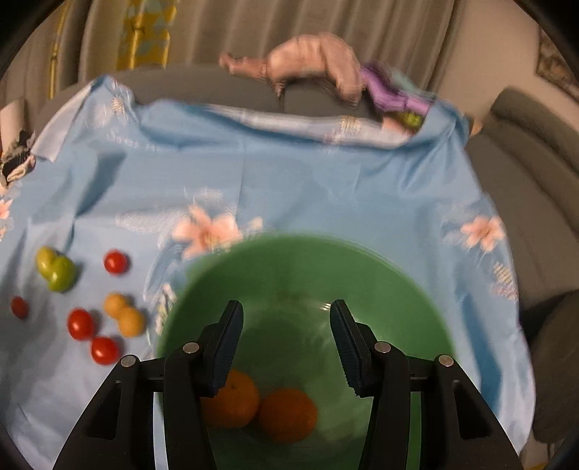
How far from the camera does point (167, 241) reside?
21.5 centimetres

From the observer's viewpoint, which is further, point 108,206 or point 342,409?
point 108,206

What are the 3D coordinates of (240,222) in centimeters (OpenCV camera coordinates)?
(-6.2, -3.3, 28.2)

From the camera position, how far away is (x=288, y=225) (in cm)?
29.7

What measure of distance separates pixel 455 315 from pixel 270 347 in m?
0.30

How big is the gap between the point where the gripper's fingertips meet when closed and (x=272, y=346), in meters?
0.07

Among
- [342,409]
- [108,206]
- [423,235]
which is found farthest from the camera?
[423,235]

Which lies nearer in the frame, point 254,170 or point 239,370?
point 239,370

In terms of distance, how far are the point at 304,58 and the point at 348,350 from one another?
570 mm

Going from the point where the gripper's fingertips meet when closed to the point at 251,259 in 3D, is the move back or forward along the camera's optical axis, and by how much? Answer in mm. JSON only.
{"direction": "forward", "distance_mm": 38}

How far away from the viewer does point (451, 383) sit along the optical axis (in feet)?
0.16

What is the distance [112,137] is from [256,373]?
0.55 m

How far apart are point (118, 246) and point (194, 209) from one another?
0.10m

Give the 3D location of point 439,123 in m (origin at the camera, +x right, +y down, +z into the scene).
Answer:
(0.384, -0.316, 0.404)

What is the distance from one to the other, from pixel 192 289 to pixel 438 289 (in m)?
0.34

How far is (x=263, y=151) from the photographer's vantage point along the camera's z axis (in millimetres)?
467

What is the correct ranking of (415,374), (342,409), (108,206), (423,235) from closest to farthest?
1. (415,374)
2. (342,409)
3. (108,206)
4. (423,235)

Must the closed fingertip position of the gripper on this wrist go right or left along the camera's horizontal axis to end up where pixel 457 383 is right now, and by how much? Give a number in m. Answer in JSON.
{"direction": "right", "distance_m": 0.058}

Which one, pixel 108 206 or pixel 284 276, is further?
pixel 108 206

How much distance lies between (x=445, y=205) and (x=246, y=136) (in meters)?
0.51

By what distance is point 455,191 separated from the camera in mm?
451

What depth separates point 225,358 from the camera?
0.08 m

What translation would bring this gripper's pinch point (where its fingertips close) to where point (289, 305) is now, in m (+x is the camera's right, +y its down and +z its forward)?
(0.000, 0.017, 0.074)

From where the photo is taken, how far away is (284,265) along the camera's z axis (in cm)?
18.6

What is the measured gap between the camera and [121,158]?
1.115ft

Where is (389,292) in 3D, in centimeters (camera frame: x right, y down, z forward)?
(9.1, 4.0, 18.3)

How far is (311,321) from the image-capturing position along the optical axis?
0.662 ft
